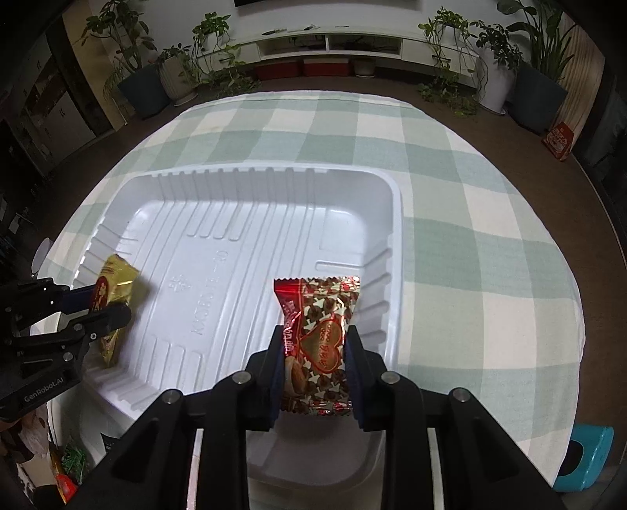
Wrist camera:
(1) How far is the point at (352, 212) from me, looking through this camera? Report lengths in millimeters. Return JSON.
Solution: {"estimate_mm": 170}
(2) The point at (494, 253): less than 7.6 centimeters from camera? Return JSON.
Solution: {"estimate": false}
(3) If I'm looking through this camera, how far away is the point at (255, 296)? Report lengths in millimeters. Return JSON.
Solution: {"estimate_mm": 148}
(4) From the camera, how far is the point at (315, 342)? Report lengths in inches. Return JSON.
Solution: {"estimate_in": 4.3}
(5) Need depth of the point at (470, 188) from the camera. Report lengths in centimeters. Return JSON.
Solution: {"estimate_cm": 17.1}
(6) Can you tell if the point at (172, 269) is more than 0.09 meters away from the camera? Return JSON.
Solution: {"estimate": true}
